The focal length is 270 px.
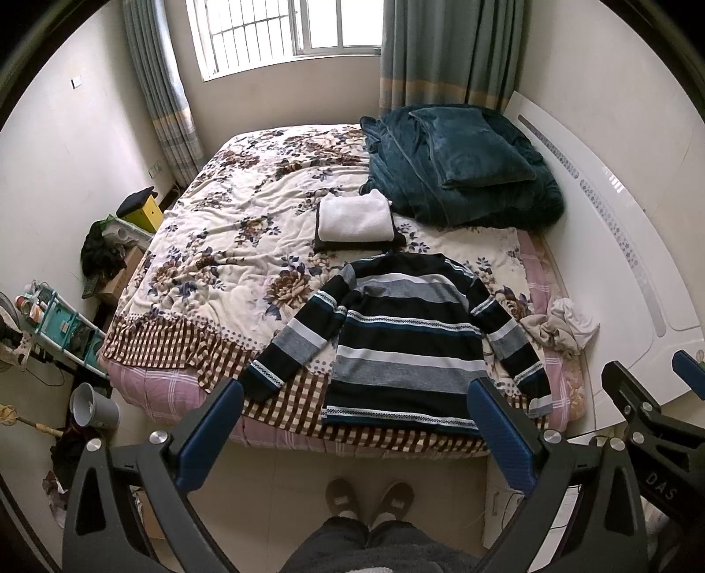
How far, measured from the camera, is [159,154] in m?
1.519

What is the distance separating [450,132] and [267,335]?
101.4 cm

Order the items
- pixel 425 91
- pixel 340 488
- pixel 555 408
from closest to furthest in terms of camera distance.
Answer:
pixel 555 408 < pixel 340 488 < pixel 425 91

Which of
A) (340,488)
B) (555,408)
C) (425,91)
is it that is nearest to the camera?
(555,408)

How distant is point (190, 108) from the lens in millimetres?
1367

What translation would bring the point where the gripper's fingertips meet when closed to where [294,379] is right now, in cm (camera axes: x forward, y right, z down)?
(47.1, -14.4, 15.2)

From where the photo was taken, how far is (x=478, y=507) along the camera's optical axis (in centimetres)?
72.3

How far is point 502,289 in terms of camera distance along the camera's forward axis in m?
0.736

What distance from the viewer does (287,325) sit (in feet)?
2.173

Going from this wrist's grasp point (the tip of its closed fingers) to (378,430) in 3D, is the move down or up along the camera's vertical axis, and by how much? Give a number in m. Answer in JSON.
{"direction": "down", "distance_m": 0.253}

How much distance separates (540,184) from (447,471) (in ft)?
3.680

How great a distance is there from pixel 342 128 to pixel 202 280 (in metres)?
1.171

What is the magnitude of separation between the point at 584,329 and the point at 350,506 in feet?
3.092

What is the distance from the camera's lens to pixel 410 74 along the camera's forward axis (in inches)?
43.86

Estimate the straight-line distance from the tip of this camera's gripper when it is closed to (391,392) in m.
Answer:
0.485

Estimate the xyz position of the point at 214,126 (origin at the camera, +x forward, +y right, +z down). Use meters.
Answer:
(1.530, -1.075, -1.316)

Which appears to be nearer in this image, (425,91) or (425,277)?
(425,277)

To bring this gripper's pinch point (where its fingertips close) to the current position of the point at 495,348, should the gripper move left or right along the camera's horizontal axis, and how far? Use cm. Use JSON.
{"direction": "right", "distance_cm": 36.5}

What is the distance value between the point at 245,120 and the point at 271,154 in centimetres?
73.7

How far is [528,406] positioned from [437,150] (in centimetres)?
91.2

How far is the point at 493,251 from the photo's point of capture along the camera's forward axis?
2.695 ft

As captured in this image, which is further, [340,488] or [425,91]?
[425,91]

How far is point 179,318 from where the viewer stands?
0.681 metres

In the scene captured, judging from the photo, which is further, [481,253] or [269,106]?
[269,106]

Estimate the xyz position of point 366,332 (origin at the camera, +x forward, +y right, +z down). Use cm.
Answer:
(65.7, 2.6, 8.0)

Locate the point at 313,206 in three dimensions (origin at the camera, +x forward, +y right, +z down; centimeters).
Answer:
(93.3, -15.3, -33.9)

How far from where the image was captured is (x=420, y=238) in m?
0.852
